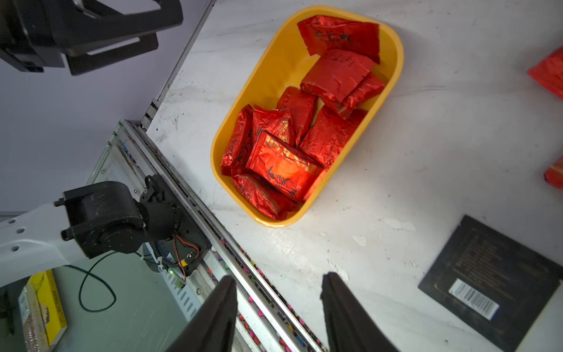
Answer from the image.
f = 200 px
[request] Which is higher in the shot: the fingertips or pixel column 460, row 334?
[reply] In the shot, the fingertips appear higher than pixel column 460, row 334.
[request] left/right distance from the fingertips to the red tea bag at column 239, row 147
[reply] Close to 5.5 cm to the left.
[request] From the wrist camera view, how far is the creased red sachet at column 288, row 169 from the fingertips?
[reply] Something like 17.2 cm.
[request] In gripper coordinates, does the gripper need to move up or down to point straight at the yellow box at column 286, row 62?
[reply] In the gripper frame, pointing straight at the yellow box at column 286, row 62 requires the gripper to move up.
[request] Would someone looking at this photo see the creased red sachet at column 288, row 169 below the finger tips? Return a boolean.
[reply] False.
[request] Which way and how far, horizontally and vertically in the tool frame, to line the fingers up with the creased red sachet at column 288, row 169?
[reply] Shift 1.2 cm to the right and 2.4 cm down.
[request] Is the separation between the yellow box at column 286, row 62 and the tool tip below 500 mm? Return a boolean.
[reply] True
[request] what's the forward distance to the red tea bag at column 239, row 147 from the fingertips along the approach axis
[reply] The red tea bag at column 239, row 147 is 19.4 cm ahead.
